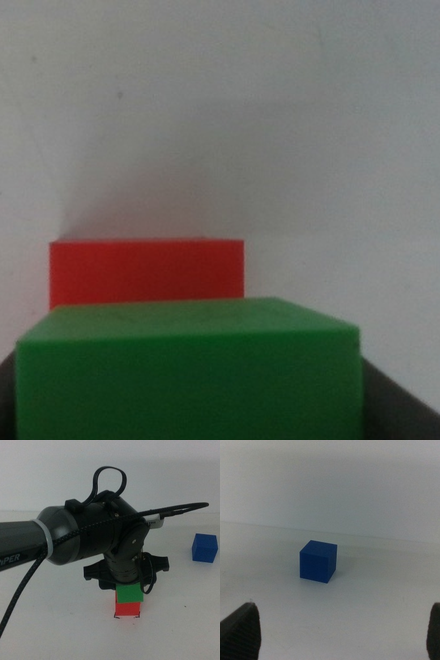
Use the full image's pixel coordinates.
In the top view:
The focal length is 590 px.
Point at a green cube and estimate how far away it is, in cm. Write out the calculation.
Pixel: (186, 383)
Opposite edges: (16, 383), (362, 383)
Span in the image = 362 − 16 = 346 px
Real span ≈ 5.6 cm
Distance from the camera = focal length × real span ÷ span in the image = 590 × 5.6 ÷ 346 = 9.5 cm
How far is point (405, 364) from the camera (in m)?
0.21
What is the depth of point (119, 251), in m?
0.17
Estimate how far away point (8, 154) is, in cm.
19.2
